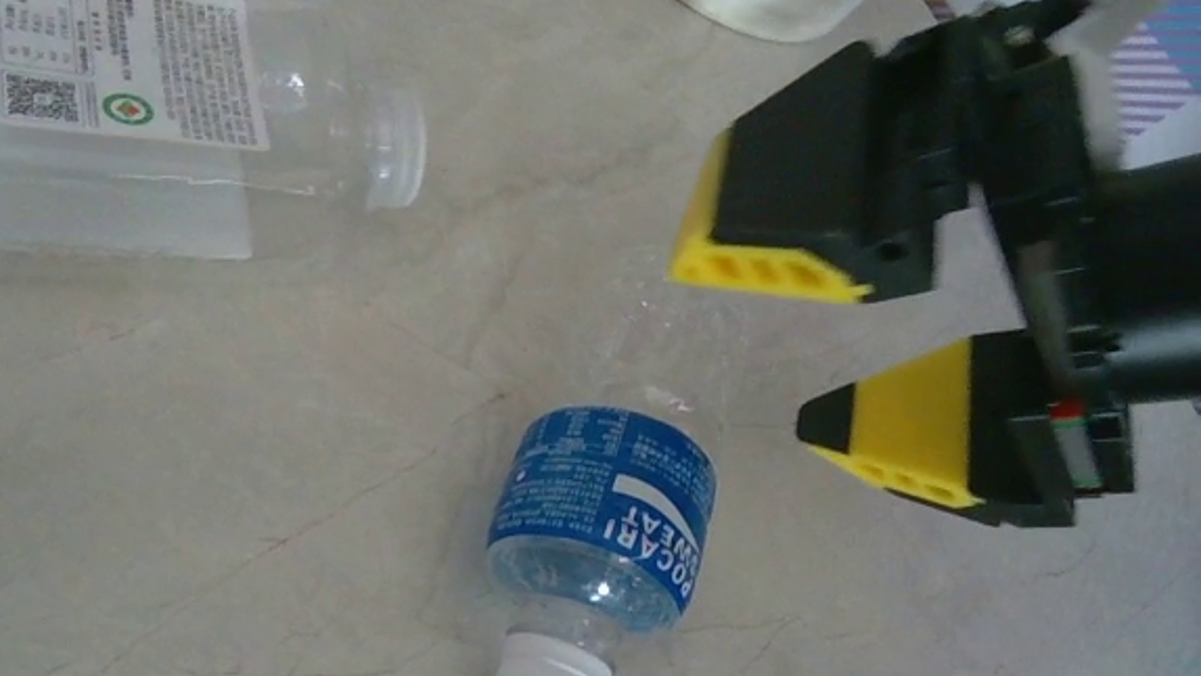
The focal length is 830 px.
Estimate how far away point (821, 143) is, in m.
0.185
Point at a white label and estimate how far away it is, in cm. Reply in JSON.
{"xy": [21, 40], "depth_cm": 21.6}
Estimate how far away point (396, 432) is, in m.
0.275
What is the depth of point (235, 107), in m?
0.236
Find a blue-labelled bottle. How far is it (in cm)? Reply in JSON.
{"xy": [603, 511], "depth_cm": 22.3}
